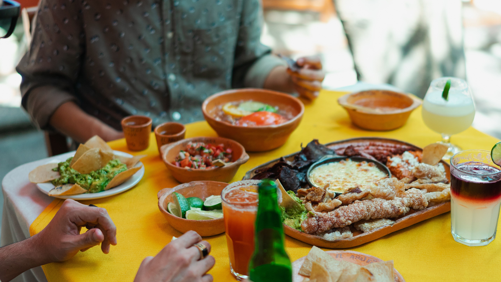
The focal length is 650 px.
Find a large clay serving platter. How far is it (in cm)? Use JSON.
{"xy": [360, 235], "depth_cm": 101.5}
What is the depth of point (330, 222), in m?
1.017
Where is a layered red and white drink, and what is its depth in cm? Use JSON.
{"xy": [475, 196], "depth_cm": 99.8}
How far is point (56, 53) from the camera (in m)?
1.584
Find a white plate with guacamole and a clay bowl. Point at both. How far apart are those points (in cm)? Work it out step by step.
White plate with guacamole: at (94, 195), depth ~ 113.7 cm
Clay bowl: at (255, 133), depth ~ 129.2 cm
Difference across the image ~ 29.6 cm
Depth difference = 129.2 - 113.7 = 15.5 cm
Total distance = sqrt(difference across the image**2 + depth difference**2) = sqrt(29.6**2 + 15.5**2) = 33.4 cm
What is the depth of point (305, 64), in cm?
158.0
